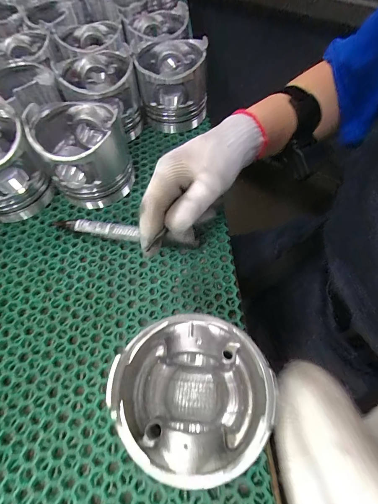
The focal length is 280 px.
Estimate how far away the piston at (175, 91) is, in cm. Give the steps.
Edges: (170, 39), (170, 134)
Actual size ≈ 12.8 cm
Size in the image = 134 − 39 = 95 px
Depth = focal length × actual size / size in the image = 280 × 12.8 / 95 = 37.7 cm
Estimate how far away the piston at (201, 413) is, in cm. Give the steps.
Edges: (190, 313), (190, 491)
Actual size ≈ 12.2 cm
Size in the image = 491 − 313 = 178 px
Depth = focal length × actual size / size in the image = 280 × 12.2 / 178 = 19.2 cm
